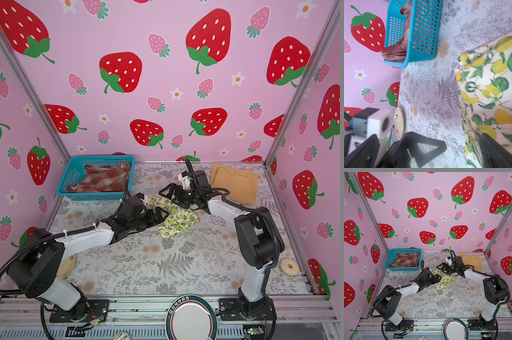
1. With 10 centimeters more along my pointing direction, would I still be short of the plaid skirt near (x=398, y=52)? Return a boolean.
True
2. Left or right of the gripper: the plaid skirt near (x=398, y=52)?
Left
